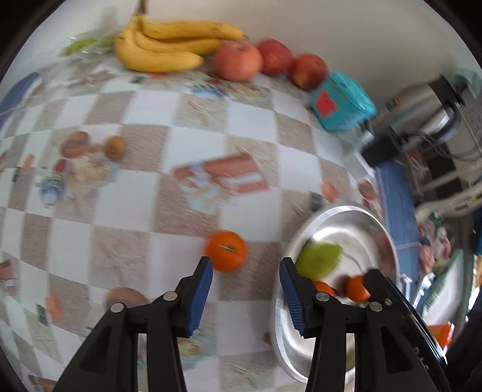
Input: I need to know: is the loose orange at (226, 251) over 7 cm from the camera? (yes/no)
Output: Yes.
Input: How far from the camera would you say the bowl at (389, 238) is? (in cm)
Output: ~21.4 cm.
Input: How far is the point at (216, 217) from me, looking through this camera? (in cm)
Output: ~18.0 cm.
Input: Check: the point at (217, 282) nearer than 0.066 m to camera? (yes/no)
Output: No.
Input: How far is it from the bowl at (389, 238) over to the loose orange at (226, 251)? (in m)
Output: ~0.241 m.
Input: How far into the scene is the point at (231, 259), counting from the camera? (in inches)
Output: ~5.8 in.
